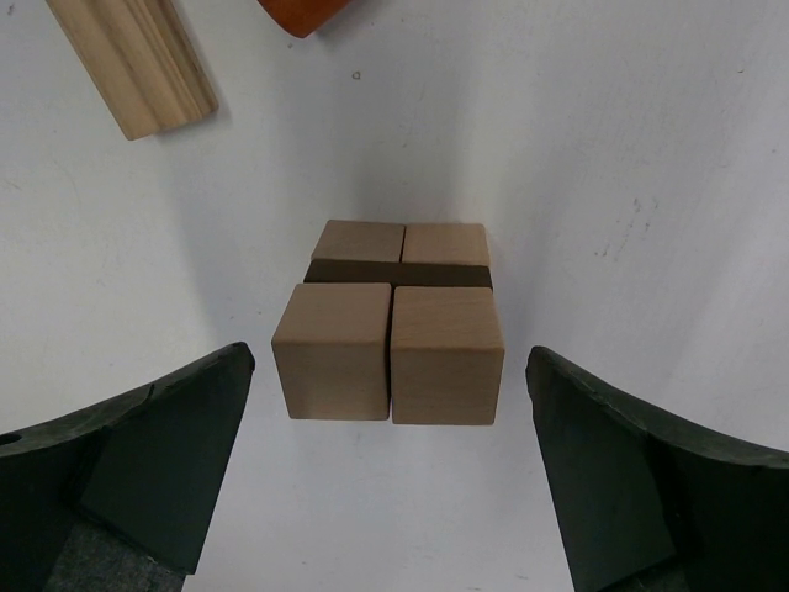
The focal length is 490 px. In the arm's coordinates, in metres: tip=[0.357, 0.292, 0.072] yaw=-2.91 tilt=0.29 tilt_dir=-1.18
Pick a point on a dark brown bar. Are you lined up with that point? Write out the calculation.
Dark brown bar: at (397, 273)
Spot straight below the gripper: (387, 353)
Error right in the image ≈ 0.002 m
Error up in the image ≈ 0.016 m
Image right, in the arm's axes = (cos(yaw), sin(yaw)) = (cos(-2.91), sin(-2.91)) = (-0.973, -0.230)
Image up, in the arm's axes = (-sin(yaw), cos(yaw)) = (0.230, -0.973)
Move = error right × image right + error up × image up = 0.002 × (-0.973, -0.230) + 0.016 × (0.230, -0.973) = (0.002, -0.016) m
Target = tip + move = (0.357, 0.292) + (0.002, -0.016) = (0.359, 0.276) m
Distance to move = √(0.002² + (-0.016)²) = 0.016 m
Lined up (within 0.02 m)? 0.016 < 0.02, so yes
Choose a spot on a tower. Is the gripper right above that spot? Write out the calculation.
Tower: at (390, 333)
Spot straight below the gripper: (387, 353)
Error right in the image ≈ 0.001 m
Error up in the image ≈ 0.014 m
Image right, in the arm's axes = (cos(yaw), sin(yaw)) = (cos(-2.91), sin(-2.91)) = (-0.973, -0.230)
Image up, in the arm's axes = (-sin(yaw), cos(yaw)) = (0.230, -0.973)
Move = error right × image right + error up × image up = 0.001 × (-0.973, -0.230) + 0.014 × (0.230, -0.973) = (0.002, -0.014) m
Target = tip + move = (0.357, 0.292) + (0.002, -0.014) = (0.359, 0.278) m
Distance to move = √(0.002² + (-0.014)²) = 0.014 m
Lined up (within 0.02 m)? 0.014 < 0.02, so yes
